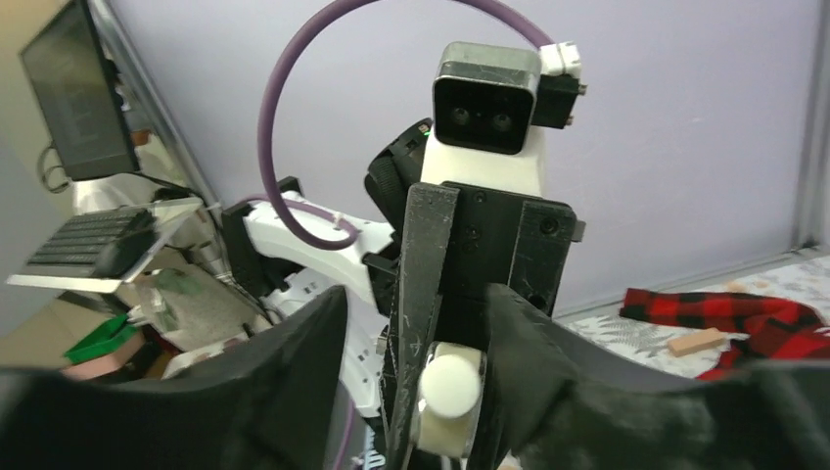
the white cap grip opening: 15 mm
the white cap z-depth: 108 mm
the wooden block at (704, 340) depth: 632 mm
